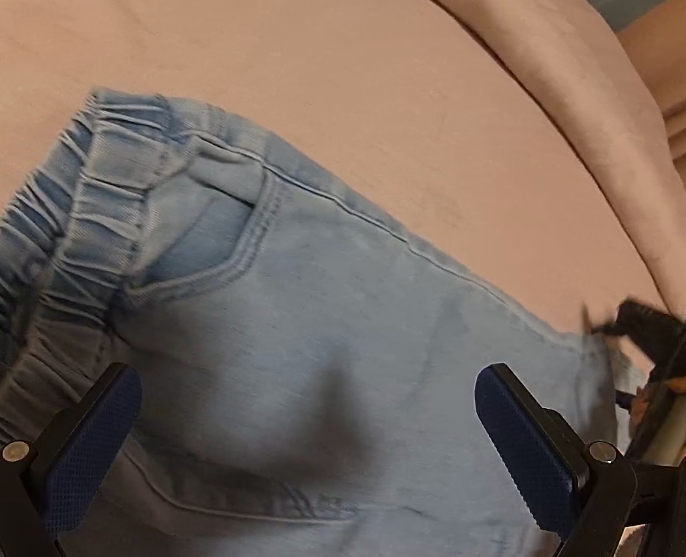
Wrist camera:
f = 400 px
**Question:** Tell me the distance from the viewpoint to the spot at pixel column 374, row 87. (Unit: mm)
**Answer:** 301 mm.

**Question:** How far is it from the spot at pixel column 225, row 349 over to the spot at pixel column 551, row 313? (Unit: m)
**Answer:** 0.313 m.

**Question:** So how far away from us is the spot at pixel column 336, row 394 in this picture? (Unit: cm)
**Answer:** 18.8 cm.

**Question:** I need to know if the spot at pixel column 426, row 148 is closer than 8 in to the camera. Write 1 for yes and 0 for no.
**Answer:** 0

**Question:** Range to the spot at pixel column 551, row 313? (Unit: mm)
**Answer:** 354 mm.

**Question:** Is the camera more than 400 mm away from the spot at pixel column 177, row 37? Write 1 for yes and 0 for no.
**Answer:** 0

